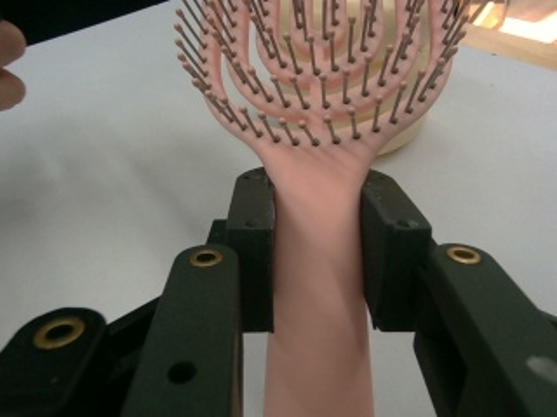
Q1. From the viewpoint of this shot, is point (251, 226) under 120 mm away?
A1. yep

Q2. Checking: how far is point (98, 190) from my camera right now in mm?
A2. 255 mm

Q3. When you look at this photo, can you tell me which of the two, point (108, 167) or point (255, 358), is positioned farther away from the camera that took it?
A3. point (108, 167)

